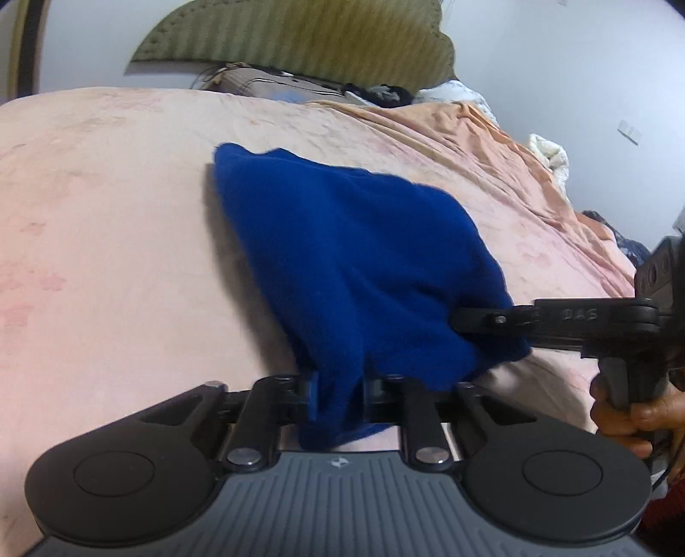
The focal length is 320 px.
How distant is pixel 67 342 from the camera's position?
4.74 inches

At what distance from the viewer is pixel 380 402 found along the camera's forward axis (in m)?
0.095

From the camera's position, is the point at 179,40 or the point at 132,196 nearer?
the point at 132,196

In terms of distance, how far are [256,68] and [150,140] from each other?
1.087 metres

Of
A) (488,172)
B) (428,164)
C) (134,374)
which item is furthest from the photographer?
(488,172)

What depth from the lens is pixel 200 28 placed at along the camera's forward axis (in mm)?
869

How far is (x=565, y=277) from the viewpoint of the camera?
41.2 centimetres

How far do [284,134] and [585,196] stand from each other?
199.5 cm

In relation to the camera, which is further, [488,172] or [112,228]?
[488,172]

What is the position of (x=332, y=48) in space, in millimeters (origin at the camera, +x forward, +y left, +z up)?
(1231, 34, 1142)

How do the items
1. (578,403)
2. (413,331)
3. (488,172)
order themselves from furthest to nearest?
(488,172), (578,403), (413,331)

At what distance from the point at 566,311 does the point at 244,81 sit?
1.134m

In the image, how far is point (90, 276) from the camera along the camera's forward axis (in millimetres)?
154

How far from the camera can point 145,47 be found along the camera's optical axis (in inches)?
31.63

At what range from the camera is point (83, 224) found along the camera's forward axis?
17.8 cm

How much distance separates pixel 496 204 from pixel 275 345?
20.44 inches

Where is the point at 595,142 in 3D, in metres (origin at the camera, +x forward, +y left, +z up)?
(1.370, -1.607, 0.900)

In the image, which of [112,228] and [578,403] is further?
[578,403]

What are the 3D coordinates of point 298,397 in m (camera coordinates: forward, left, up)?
(0.095, 0.013, -0.035)

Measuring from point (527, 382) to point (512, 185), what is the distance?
0.537 metres

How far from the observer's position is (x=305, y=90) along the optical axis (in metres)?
1.007

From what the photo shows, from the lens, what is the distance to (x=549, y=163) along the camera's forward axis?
2.531 feet
